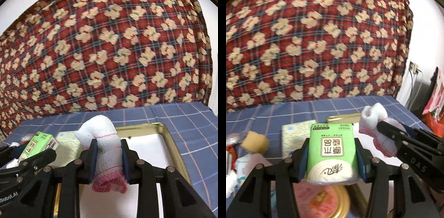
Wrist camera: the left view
Q: Is the point at (77,91) farther from the camera than the point at (33,150), or is it the other way around? Reply in plain English.
A: That's the point at (77,91).
Q: What's the camera's distance to the point at (194,106)? Reply in plain English.
A: 0.374 meters.
Q: How far off is the gauze roll @ (107,147) from whoever took this picture? Reply in plain English.
A: The depth is 0.101 meters.
Q: How far off is the point at (114,101) from whoever took this picture? Reply in plain English.
A: I'd say 0.474 meters.
Q: how far is it the point at (184,88) to the gauze roll @ (107,147)
Reply in plain English.
A: That's roughly 0.499 meters.
Q: What depth does the camera see the point at (184,88) at? Reply in plain English.
A: That's 0.398 meters.
